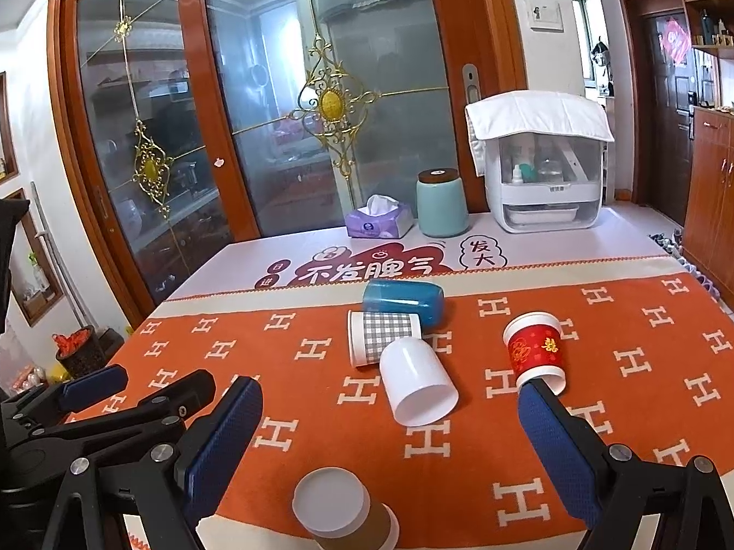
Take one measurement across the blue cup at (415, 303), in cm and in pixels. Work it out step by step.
True size ≈ 11.8 cm
Endpoints: (363, 295), (444, 308)
Size in pixels = sqrt((444 - 363)^2 + (308 - 295)^2) = 82 px
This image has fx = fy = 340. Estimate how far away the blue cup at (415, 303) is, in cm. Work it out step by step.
Depth = focal length * true size / size in pixels = 340 * 11.8 / 82 = 48.9 cm
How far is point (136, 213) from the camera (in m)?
1.050
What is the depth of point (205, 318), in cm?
62.5
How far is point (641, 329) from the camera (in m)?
0.391
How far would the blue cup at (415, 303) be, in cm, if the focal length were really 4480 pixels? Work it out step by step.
Depth = focal length * true size / size in pixels = 4480 * 11.8 / 82 = 644.7 cm
